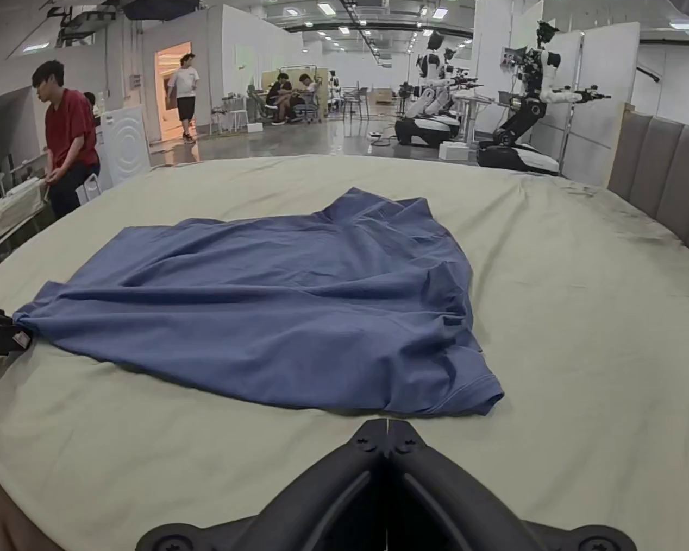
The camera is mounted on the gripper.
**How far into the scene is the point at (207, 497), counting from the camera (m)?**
About 0.162 metres

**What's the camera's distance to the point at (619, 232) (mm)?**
About 531 millimetres

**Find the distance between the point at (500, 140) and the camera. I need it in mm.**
About 2241 millimetres

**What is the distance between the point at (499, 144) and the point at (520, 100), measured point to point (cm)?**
About 43.8 centimetres

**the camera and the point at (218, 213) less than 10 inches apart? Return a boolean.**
False

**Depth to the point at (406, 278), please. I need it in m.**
About 0.339 metres

